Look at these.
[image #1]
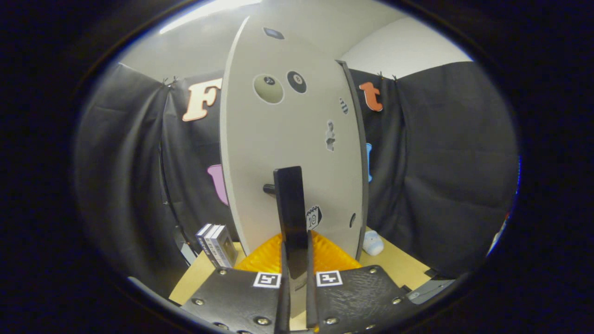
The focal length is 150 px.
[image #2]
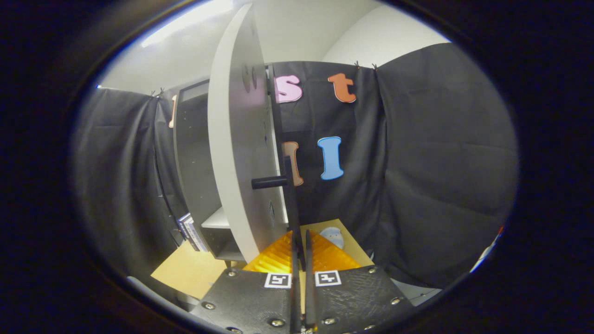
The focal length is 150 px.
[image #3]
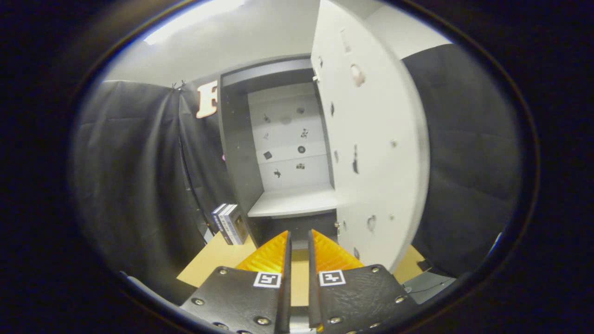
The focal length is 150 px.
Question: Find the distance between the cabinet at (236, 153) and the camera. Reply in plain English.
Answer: Its depth is about 0.523 m.

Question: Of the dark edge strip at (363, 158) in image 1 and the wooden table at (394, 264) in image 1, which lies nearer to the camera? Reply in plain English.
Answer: The dark edge strip is the nearer one.

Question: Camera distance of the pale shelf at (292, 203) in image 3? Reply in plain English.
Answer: Roughly 0.575 m.

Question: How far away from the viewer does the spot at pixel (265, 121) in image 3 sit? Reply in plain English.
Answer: Roughly 0.715 m from the viewpoint.

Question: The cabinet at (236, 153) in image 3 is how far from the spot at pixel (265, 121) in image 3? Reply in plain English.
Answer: Estimated: 0.293 m.

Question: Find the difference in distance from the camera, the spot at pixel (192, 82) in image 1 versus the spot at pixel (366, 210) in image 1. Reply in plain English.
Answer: Roughly 0.239 m farther from the camera.

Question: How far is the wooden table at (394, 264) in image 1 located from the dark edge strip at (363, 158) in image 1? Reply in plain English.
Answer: It comes to 0.611 m.

